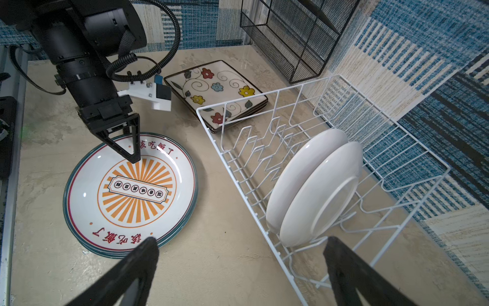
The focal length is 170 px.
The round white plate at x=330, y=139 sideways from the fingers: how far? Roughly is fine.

12 centimeters to the right.

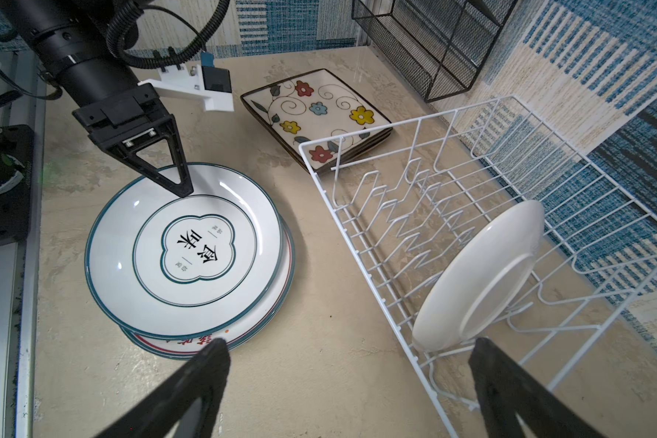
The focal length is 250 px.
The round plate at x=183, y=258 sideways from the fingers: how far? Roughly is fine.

22 centimeters to the left.

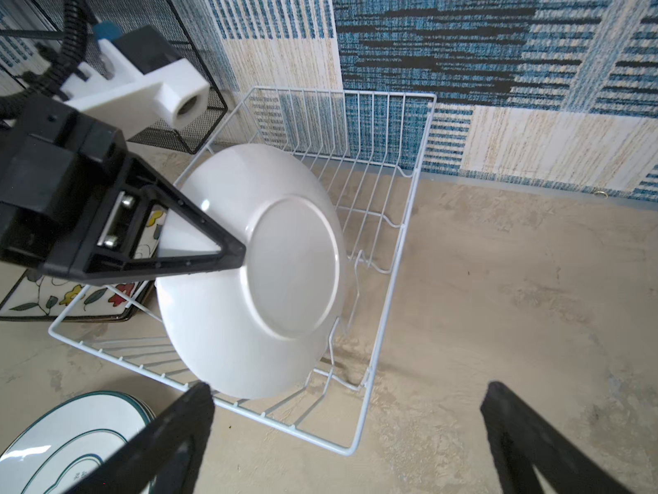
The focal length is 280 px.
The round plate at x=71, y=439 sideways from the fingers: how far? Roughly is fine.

33 centimeters to the left.

